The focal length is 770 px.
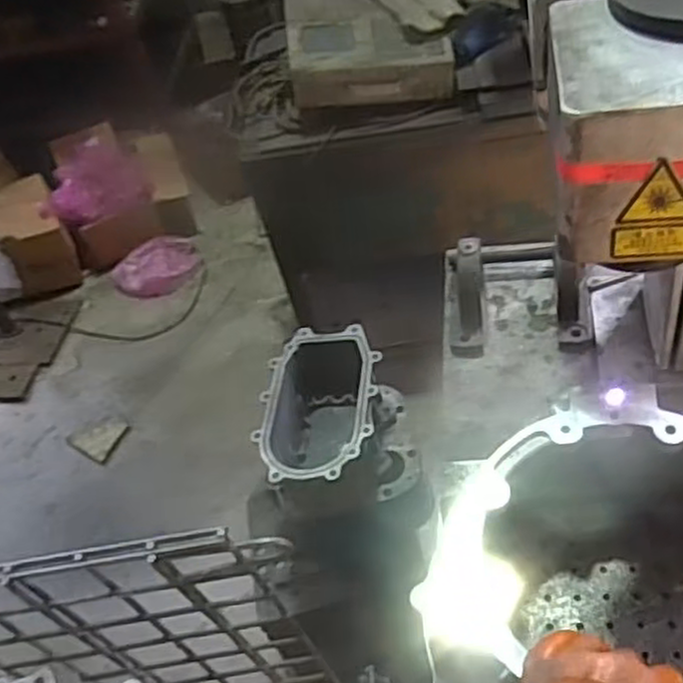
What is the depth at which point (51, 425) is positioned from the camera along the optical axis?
79.82 inches

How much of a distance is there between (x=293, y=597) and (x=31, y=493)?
0.845 meters

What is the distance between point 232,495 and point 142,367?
0.518 meters

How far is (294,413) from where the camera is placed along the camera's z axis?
1.182 meters

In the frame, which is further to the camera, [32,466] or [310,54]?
[32,466]

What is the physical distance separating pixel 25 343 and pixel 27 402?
18.7cm

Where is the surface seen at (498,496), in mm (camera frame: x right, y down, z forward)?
(121, 119, 574)

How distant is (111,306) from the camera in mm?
2263

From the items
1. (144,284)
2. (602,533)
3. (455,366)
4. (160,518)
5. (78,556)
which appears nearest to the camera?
(78,556)

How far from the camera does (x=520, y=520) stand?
0.694 metres

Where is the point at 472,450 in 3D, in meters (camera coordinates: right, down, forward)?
(0.135, 0.112, 0.773)

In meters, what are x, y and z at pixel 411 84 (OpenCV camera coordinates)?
(0.137, -0.491, 1.478)

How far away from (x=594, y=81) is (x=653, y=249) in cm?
9.6

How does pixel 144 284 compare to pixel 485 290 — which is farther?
pixel 144 284

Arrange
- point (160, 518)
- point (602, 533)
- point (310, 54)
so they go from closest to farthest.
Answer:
1. point (602, 533)
2. point (310, 54)
3. point (160, 518)

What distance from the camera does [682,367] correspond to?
0.768 metres

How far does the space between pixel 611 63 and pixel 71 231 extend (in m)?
2.148

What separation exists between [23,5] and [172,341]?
1.111m

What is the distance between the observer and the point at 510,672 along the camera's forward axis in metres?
0.484

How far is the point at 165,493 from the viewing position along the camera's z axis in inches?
71.09

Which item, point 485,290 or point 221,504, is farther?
point 221,504

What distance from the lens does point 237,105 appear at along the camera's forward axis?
1673 millimetres

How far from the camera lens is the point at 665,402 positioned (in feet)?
2.419
